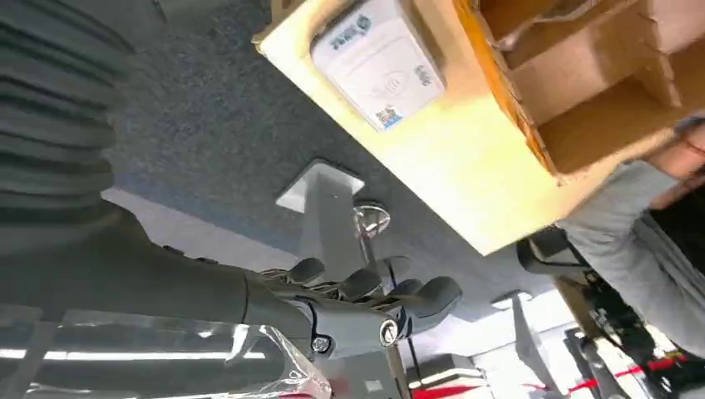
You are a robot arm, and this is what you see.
Input: Camera distance of pixel 618,261? Answer in cm.
Output: 62.6 centimeters
Input: Now find how far pixel 652,349 is from pixel 429,141. Answer in cm.
Output: 172.3 centimeters
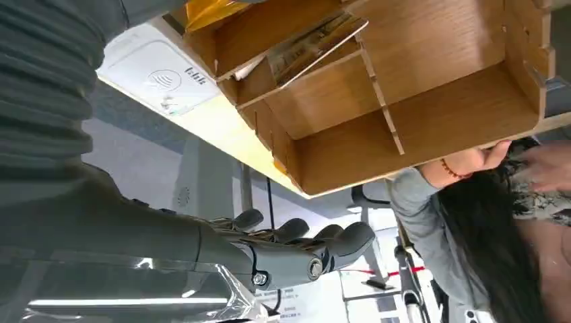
Input: Camera distance of the card located at 316,42? Answer in cm.
Output: 16.2 centimeters
Input: Now find how far the white sensor located at 161,80 is from the card located at 316,42. Answer in cm.
Output: 16.5 centimeters
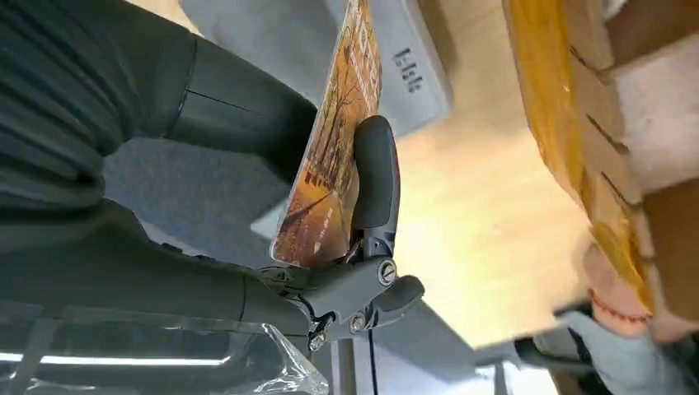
Input: Camera distance of pixel 275,211? Answer in cm.
Output: 132.9 centimeters
Input: Now find how far pixel 139,156 is from pixel 459,38. Answer in cm.
Output: 119.6 centimeters
